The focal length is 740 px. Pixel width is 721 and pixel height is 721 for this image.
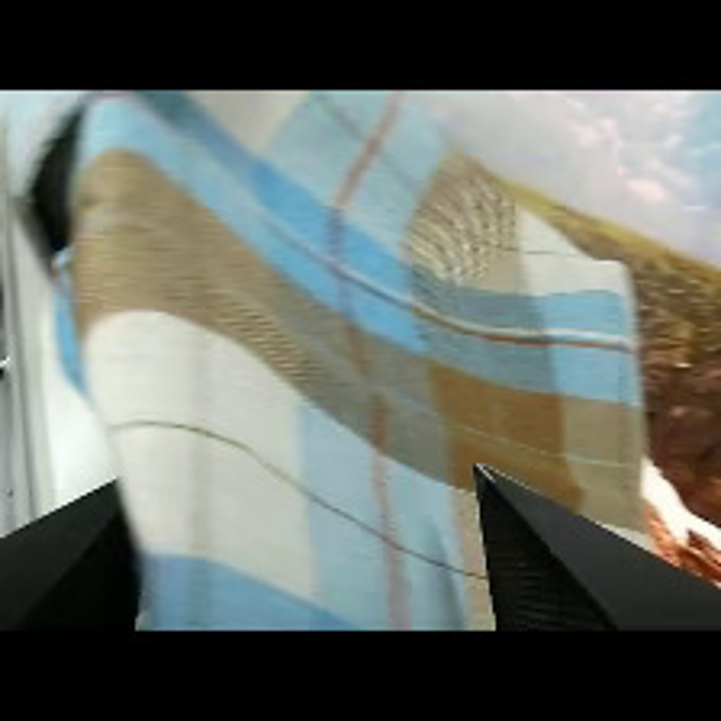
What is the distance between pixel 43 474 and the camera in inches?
20.21

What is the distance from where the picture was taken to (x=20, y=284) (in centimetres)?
66.6

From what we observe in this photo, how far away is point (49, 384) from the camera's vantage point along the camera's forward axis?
1.872 feet

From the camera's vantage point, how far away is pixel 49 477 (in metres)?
0.509
